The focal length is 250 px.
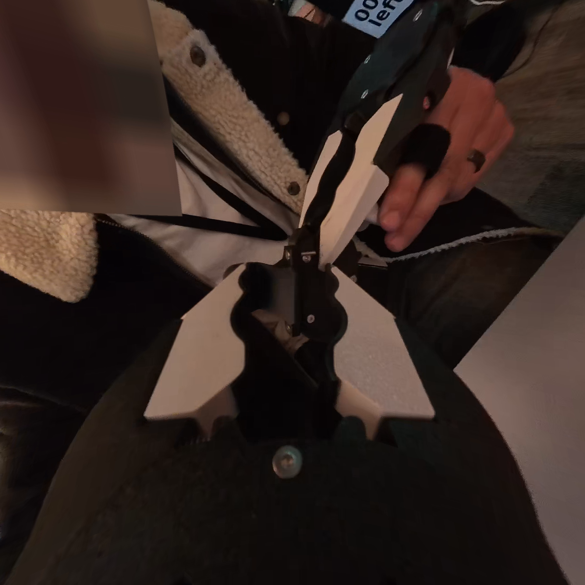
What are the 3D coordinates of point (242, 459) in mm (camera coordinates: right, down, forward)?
(-10, 34, 50)

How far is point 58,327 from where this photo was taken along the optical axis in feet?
0.772

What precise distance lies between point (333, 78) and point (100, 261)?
0.345 m

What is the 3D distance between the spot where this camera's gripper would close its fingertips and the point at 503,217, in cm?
35.8

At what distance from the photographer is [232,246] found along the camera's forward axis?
32.9 cm

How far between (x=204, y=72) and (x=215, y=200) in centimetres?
12.1

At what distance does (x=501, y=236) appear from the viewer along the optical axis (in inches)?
12.71

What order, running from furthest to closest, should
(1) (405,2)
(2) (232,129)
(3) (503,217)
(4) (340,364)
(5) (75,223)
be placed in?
(3) (503,217), (2) (232,129), (5) (75,223), (1) (405,2), (4) (340,364)

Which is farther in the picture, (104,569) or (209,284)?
(209,284)

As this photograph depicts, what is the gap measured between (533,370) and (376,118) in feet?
0.906

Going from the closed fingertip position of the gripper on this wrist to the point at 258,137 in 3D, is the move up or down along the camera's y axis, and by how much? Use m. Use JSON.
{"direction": "up", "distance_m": 0.142}

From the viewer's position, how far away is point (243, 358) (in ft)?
0.253

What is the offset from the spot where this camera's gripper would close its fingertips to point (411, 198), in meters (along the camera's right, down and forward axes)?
(0.075, -0.043, 0.001)

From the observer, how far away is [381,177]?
0.134 metres

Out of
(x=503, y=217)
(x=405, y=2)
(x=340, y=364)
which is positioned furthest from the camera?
(x=503, y=217)

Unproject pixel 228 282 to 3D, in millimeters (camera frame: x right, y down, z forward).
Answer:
(-30, -5, 115)

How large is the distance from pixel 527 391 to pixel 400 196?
242 mm

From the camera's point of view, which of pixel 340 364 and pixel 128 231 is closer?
pixel 340 364

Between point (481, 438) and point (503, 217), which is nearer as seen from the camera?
point (481, 438)

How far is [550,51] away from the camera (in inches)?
37.98

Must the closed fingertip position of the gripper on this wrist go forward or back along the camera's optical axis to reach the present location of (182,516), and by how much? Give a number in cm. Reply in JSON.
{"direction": "back", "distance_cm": 11.0}

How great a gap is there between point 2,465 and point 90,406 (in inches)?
3.35

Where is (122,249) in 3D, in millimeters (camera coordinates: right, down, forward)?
(-185, -47, 268)

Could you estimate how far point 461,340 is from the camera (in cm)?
31.5

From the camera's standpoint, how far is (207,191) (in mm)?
302

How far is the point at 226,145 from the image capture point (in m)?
0.251

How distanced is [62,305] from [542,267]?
1.581ft
